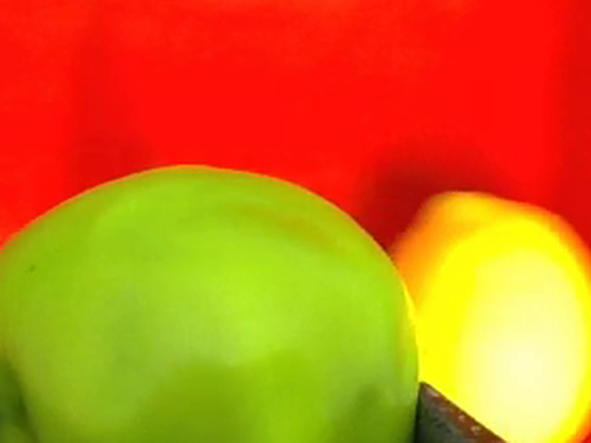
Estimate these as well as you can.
<question>how much behind the point at (195, 410) is the point at (207, 140)</question>
<answer>The gap is 184 mm.</answer>
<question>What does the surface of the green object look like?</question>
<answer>It is mostly smooth, with faint, uneven patches of lighter and darker green.</answer>
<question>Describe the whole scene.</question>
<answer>A large, rounded green object, possibly a fruit or vegetable, fills the lower left of the view. To its right is a smaller yellow-orange rounded object that looks very bright and washed out, with part of a dark item at the bottom edge between them. Everything is set against a vivid red background.</answer>
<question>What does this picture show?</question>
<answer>It shows a close-up of a green rounded object and a bright yellow-orange one in front of a red background.</answer>
